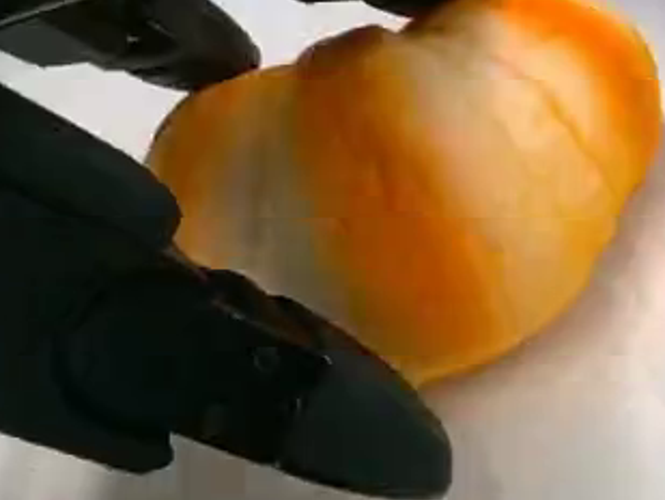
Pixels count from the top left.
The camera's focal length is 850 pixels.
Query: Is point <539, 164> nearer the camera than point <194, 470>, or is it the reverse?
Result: point <539, 164>
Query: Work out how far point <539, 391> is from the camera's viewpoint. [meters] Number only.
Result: 0.150
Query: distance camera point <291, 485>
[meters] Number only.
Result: 0.155
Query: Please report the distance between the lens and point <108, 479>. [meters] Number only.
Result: 0.170
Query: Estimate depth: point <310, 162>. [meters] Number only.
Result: 0.139
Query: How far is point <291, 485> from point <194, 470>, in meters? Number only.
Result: 0.021
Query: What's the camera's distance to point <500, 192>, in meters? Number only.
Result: 0.135
